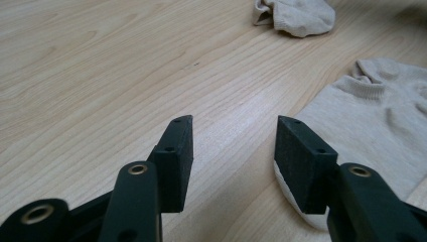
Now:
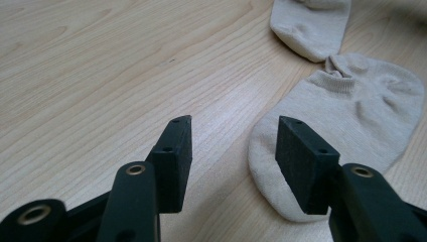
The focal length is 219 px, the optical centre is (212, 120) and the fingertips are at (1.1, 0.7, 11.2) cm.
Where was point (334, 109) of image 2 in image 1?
[363, 116]
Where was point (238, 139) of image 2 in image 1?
[263, 144]
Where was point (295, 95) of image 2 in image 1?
[321, 100]
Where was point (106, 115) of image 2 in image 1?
[134, 117]
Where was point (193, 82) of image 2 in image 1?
[217, 86]
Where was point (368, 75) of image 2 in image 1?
[398, 80]
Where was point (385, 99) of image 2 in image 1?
[418, 106]
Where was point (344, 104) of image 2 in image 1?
[374, 111]
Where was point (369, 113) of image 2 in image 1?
[400, 120]
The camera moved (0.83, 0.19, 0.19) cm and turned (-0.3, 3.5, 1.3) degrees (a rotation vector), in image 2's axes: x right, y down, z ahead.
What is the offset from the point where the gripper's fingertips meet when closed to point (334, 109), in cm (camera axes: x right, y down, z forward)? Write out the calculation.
Same point in image 1: (363, 116)
Lens distortion: small
With the camera's turn undone = (363, 116) rotated by (0.3, -3.5, -1.3) degrees = (344, 112)
Shift in x = 344 - 334 = 10 px
Pixels from centre = 344 - 212 = 132 px
Depth = (focal length · move right - pixels from centre · move ahead) / shift = (219 · 0.83 - 132 · 0.19) / 10 = (181.77 - 25.08) / 10 = 156.69 / 10 = 15.7 cm
Right of the camera ≈ 8.9 cm
Down from the camera ≈ -0.8 cm
From the fingertips = (right, down, depth) - fingertips = (8.9, -0.8, 15.7) - (1.1, 0.7, 11.2) = (7.8, -1.5, 4.5) cm
Would closing now pinch that exact spot? no
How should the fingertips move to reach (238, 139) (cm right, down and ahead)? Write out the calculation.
Same point in image 1: (263, 144)
Lens distortion: small
With the camera's turn undone = (263, 144) rotated by (0.3, -3.5, -1.3) degrees = (250, 142)
Shift in x = 250 - 238 = 12 px
Pixels from centre = 250 - 212 = 38 px
Depth = (focal length · move right - pixels from centre · move ahead) / shift = (219 · 0.83 - 38 · 0.19) / 12 = (181.77 - 7.22) / 12 = 174.55 / 12 = 14.5 cm
Right of the camera = (x - centre x) · depth / focal length = (238 - 212) · 14.5 / 219 = 1.7 cm
Down from the camera = (y - centre y) · depth / focal length = (139 - 120) · 14.5 / 219 = 1.3 cm
From the fingertips = (right, down, depth) - fingertips = (1.7, 1.3, 14.5) - (1.1, 0.7, 11.2) = (0.6, 0.6, 3.3) cm
Would closing now pinch that exact spot? no
